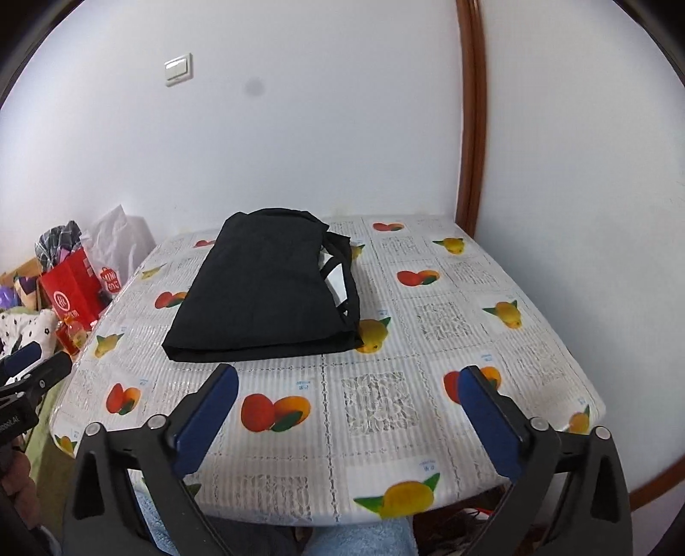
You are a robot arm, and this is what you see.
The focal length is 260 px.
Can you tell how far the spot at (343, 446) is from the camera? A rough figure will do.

approximately 23 cm

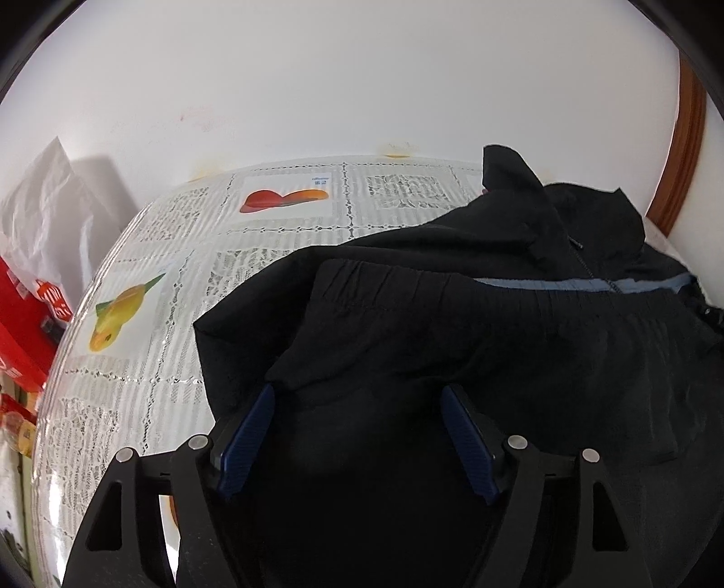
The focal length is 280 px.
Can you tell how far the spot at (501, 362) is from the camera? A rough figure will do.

approximately 12 cm

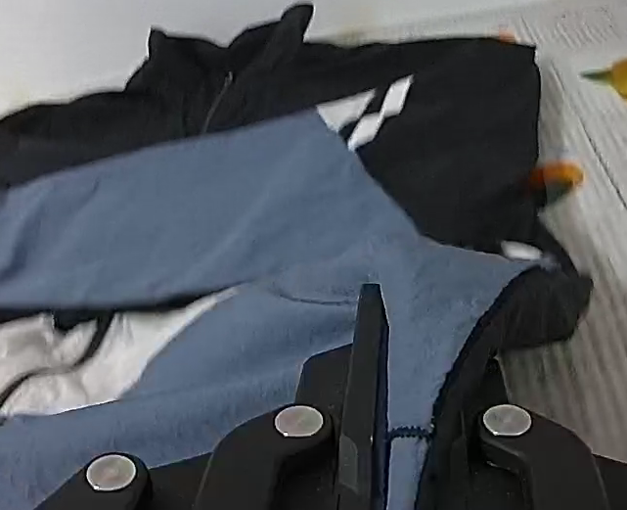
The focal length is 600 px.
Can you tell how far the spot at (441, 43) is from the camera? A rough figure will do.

approximately 51 cm

